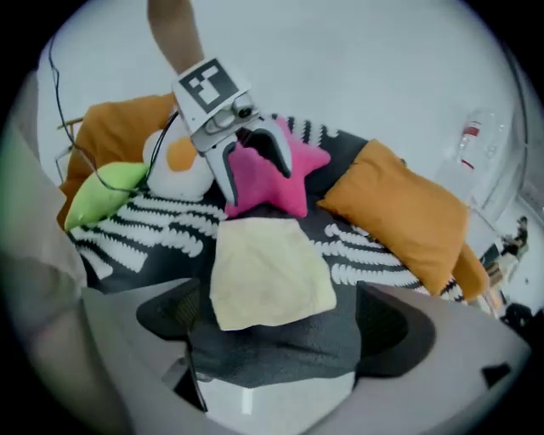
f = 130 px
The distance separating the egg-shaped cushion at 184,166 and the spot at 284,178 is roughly 34.8 cm.
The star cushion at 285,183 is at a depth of 33.8 cm.
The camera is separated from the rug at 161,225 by 27.1 cm.
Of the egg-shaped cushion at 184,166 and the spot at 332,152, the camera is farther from the spot at 332,152.
